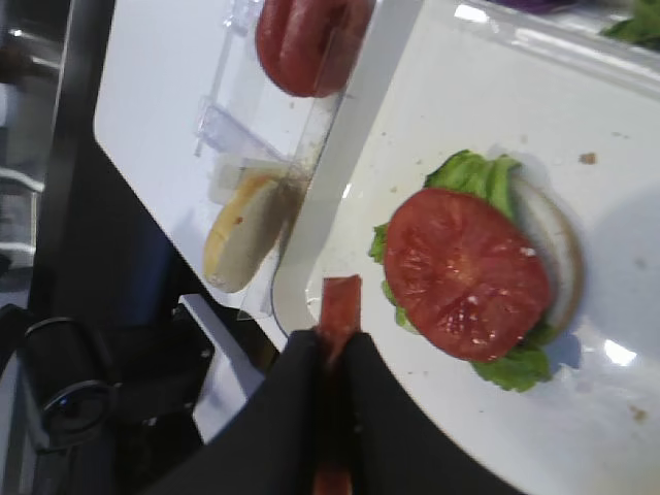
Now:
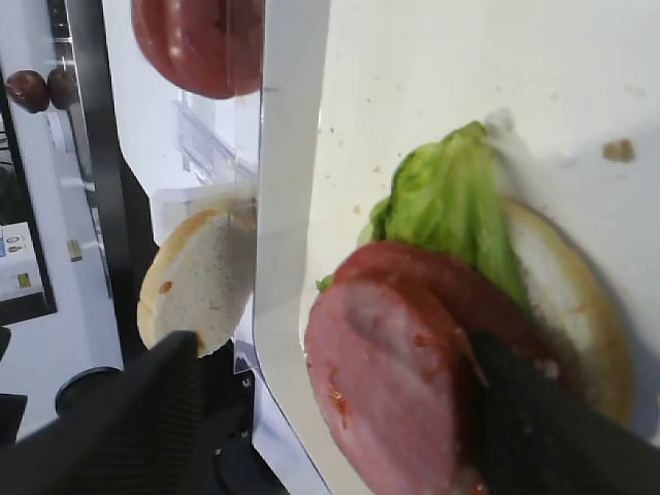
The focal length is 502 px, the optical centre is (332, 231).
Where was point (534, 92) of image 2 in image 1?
[544, 124]
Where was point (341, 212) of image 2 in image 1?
[377, 192]
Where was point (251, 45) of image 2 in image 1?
[338, 65]
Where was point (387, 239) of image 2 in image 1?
[448, 192]
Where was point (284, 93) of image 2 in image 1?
[357, 101]
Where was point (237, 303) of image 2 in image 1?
[257, 259]
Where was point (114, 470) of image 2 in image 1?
on the gripper
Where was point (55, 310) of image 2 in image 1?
out of view
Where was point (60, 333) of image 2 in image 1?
out of view
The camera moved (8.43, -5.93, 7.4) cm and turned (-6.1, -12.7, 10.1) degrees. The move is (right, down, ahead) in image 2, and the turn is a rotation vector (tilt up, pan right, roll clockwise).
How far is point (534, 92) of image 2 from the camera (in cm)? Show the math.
Match in image 1: (544, 124)
Lens distortion: small
Without the rotation = (544, 124) rotated by (6.1, 12.7, -10.1) degrees = (669, -4)
Shift in x = 669 - 534 = 135 px
Pixels from centre = 669 - 332 = 337 px
Depth = (focal length · move right - pixels from centre · move ahead) / shift = (502 · 8.43 - 337 · 7.4) / 135 = (4231.86 - 2493.8) / 135 = 1738.06 / 135 = 12.9 cm
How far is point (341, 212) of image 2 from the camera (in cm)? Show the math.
Match in image 1: (377, 192)
Lens distortion: small
Without the rotation = (377, 192) rotated by (6.1, 12.7, -10.1) degrees = (481, 117)
Shift in x = 481 - 341 = 140 px
Pixels from centre = 481 - 332 = 149 px
Depth = (focal length · move right - pixels from centre · move ahead) / shift = (502 · 8.43 - 149 · 7.4) / 140 = (4231.86 - 1102.6) / 140 = 3129.26 / 140 = 22.4 cm
